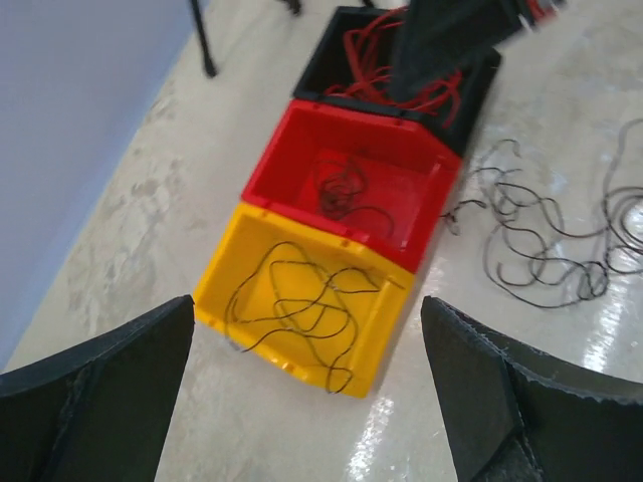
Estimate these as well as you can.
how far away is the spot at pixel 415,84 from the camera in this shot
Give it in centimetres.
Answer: 23.2cm.
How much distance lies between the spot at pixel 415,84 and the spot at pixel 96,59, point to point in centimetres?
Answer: 51.9cm.
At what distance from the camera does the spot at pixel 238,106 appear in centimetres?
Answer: 53.5cm.
